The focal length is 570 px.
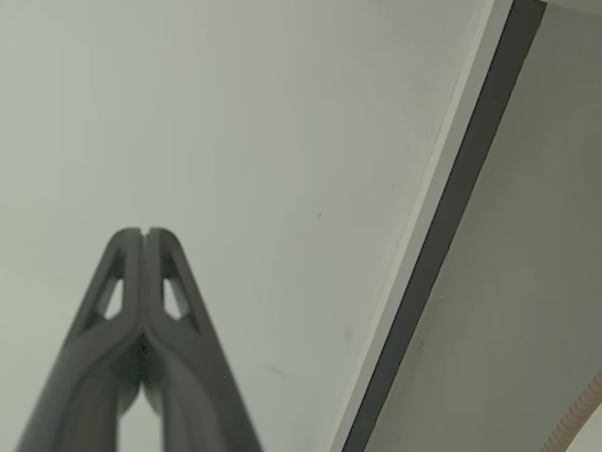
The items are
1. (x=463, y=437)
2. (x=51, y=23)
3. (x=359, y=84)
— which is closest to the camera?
(x=51, y=23)

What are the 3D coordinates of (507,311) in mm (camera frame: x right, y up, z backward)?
(240, -102, -759)

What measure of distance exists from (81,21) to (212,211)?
28.4 cm

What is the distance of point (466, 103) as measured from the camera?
73.7cm

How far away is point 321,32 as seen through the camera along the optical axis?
64.4cm

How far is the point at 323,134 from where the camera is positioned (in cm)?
71.1

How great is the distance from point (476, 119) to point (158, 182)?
396 millimetres

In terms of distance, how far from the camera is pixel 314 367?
91.9 centimetres

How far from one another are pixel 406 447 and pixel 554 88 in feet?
1.839

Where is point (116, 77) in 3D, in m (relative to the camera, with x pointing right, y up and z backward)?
(-0.202, 0.166, -0.593)

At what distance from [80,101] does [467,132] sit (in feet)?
1.547

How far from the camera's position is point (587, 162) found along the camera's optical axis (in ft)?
2.166

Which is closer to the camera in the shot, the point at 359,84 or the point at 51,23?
the point at 51,23

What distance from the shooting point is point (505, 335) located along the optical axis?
76.1 cm

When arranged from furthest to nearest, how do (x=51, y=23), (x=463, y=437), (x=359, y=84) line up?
(x=463, y=437) > (x=359, y=84) > (x=51, y=23)

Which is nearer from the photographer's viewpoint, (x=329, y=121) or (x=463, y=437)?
(x=329, y=121)

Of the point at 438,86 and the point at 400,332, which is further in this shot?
the point at 400,332

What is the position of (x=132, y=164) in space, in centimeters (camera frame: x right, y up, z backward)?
(-20.1, 7.5, -65.3)

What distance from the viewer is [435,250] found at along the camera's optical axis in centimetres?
85.0

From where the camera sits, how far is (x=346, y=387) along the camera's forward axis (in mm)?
960

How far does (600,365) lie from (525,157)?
24.2cm

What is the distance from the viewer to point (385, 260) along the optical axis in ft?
2.771

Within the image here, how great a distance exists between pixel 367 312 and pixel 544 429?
0.271 meters
